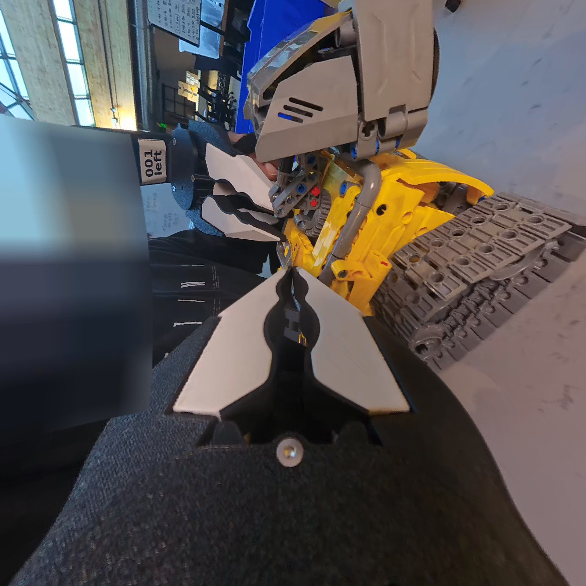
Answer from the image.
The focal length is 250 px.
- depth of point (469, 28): 186 millimeters
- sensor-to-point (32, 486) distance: 198 millimeters
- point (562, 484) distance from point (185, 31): 2575 millimeters
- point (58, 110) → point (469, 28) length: 6092 millimeters
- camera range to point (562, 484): 125 millimeters
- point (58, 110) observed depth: 3963 millimeters
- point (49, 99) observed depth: 3864 millimeters
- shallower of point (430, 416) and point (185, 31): point (430, 416)
